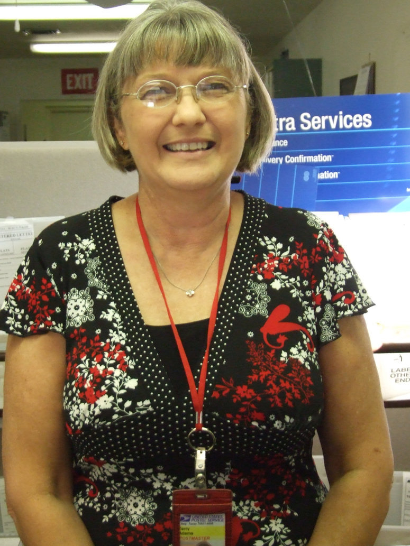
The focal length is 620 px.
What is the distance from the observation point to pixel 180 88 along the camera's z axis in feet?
3.34

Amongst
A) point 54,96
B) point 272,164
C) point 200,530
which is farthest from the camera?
point 54,96

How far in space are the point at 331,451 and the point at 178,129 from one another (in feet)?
2.05

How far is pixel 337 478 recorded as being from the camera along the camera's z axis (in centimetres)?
110

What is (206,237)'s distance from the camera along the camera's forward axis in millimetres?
1108

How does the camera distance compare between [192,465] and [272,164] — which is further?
[272,164]

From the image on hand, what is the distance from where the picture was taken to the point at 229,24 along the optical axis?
113cm

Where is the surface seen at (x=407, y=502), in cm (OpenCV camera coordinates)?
(53, 61, 165)

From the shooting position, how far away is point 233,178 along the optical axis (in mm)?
1490

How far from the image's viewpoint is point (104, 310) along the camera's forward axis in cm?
101

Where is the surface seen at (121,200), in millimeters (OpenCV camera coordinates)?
(-165, -144, 1218)

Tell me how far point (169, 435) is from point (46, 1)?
6139 mm

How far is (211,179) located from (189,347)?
280 mm

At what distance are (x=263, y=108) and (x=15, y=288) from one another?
0.58 m

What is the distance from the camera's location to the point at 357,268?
1.67 metres

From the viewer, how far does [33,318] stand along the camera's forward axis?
3.33 feet

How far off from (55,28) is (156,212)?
22.3 ft

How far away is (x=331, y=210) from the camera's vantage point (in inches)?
74.1

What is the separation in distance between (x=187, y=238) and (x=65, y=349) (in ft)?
0.94

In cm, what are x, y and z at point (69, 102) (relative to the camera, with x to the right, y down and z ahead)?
(-200, -251, 907)

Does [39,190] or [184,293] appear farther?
[39,190]

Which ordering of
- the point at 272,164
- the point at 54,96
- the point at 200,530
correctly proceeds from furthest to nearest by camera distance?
the point at 54,96
the point at 272,164
the point at 200,530

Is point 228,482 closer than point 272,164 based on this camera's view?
Yes
